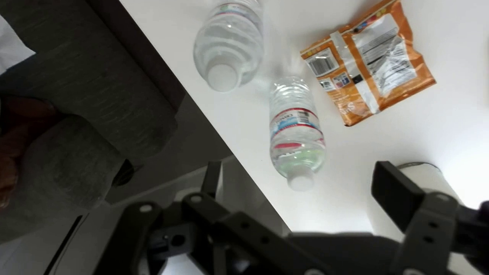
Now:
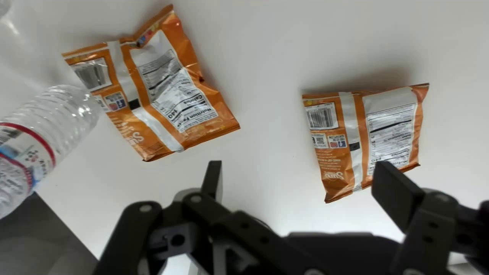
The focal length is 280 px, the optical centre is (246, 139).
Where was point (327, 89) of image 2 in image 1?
out of view
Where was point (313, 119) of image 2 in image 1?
out of view
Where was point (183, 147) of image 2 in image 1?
[379, 109]
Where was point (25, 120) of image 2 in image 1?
[302, 104]
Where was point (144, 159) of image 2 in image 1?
[348, 124]
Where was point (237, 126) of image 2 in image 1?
[433, 82]
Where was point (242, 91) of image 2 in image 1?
[434, 50]
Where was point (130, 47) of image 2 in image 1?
[351, 34]
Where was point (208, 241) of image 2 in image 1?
on the gripper
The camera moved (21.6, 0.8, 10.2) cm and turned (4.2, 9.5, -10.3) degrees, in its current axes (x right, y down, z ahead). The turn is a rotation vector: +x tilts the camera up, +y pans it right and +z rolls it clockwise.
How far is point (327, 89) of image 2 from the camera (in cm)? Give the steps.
In image 1: out of view, so can't triangulate
Depth by eye ≈ 33.7 cm
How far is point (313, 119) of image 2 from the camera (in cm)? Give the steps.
In image 1: out of view, so can't triangulate
Depth by eye ≈ 33.6 cm
